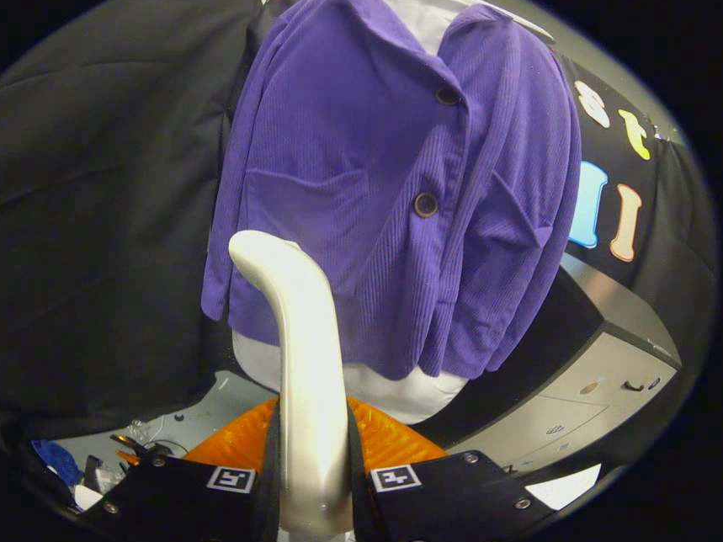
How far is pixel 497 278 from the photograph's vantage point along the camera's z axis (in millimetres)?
239

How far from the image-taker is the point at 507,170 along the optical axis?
204mm

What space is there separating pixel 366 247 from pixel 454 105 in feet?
0.534

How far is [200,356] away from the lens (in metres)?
0.834

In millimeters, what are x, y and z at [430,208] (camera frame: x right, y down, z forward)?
(55, -56, 206)

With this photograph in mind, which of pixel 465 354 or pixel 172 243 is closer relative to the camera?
pixel 465 354

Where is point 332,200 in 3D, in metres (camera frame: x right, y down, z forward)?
(-0.023, -0.070, 0.230)

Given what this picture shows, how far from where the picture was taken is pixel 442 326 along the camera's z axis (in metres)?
0.225

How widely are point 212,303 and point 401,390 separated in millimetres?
247

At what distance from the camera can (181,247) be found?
664 millimetres

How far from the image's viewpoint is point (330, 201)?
0.231m

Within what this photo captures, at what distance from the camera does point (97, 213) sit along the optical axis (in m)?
0.410

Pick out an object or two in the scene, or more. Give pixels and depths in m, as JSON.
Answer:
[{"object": "purple jacket", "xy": [389, 188], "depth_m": 0.217}, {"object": "white form", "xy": [413, 394], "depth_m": 0.271}]

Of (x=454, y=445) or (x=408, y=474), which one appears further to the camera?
(x=454, y=445)

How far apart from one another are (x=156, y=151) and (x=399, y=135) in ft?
2.138

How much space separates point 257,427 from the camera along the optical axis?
0.094 meters

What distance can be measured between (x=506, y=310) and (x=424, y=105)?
0.230 metres

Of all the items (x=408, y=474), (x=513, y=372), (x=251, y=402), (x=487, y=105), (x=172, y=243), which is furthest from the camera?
(x=251, y=402)
